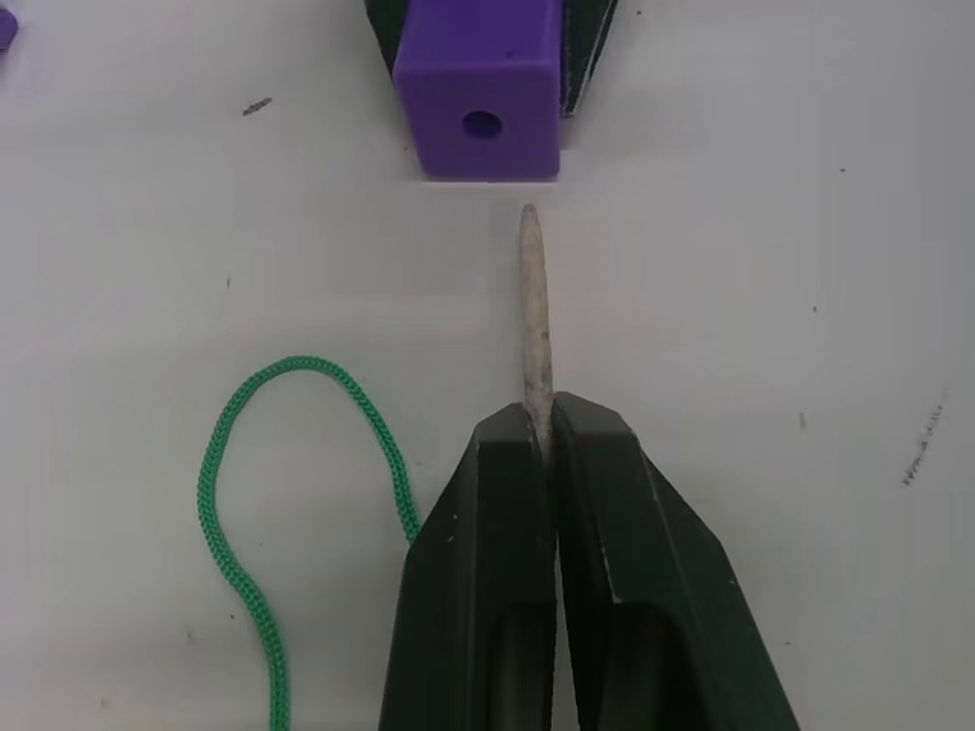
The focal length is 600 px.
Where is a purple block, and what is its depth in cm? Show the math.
Pixel: (477, 101)
Opposite edges: (395, 89), (559, 91)
Apparent size = sqrt((559 - 395)**2 + (91 - 89)**2) = 164 px
True size ~ 2.9 cm
Distance from the camera = focal length * true size / apparent size = 600 * 2.9 / 164 = 10.6 cm
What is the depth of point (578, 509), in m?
0.069
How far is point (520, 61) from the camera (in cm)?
10.1
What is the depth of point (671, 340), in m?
0.108
